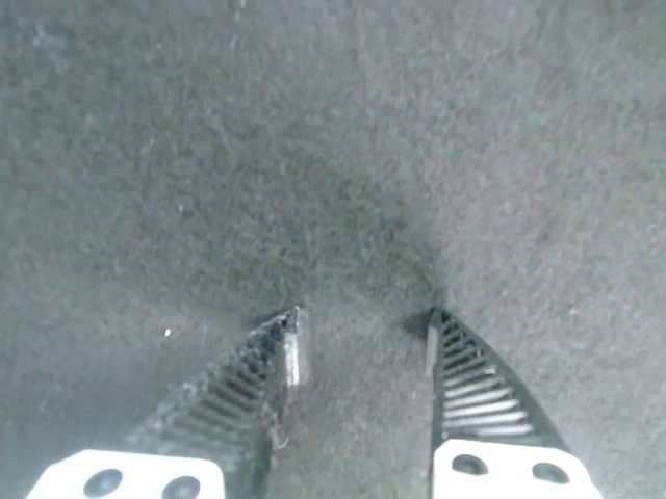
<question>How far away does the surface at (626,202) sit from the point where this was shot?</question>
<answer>It's roughly 11.4 centimeters from the lens.</answer>
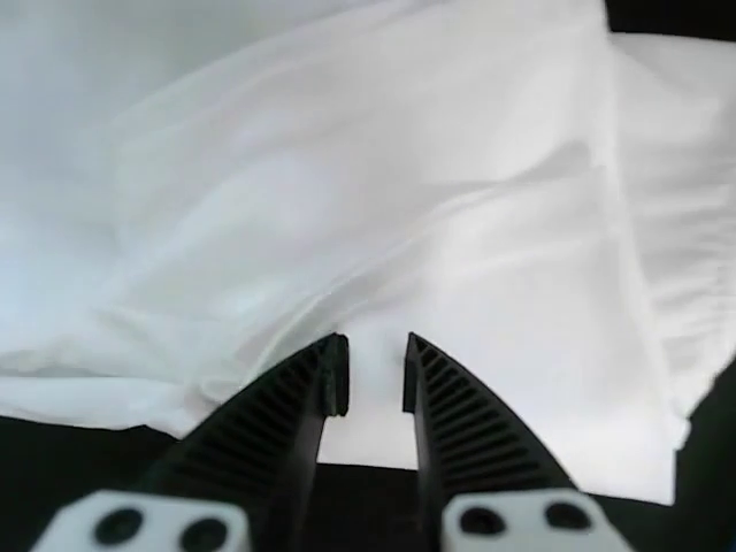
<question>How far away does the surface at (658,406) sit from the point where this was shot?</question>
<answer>It's roughly 15.7 centimeters from the lens.</answer>
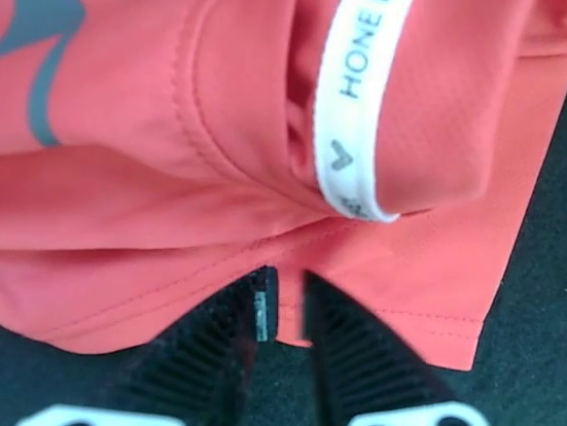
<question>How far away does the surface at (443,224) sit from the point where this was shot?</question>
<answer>It's roughly 15.5 centimeters from the lens.</answer>
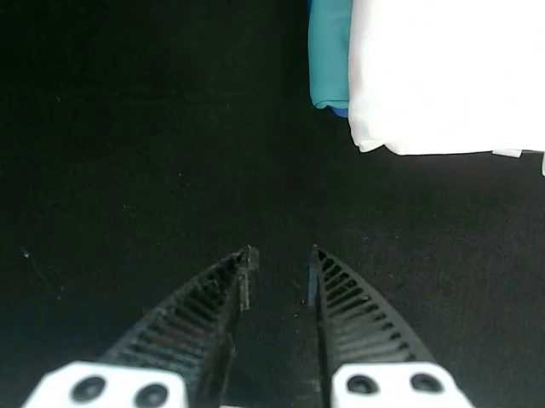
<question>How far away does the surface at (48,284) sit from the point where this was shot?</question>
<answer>It's roughly 25.6 centimeters from the lens.</answer>
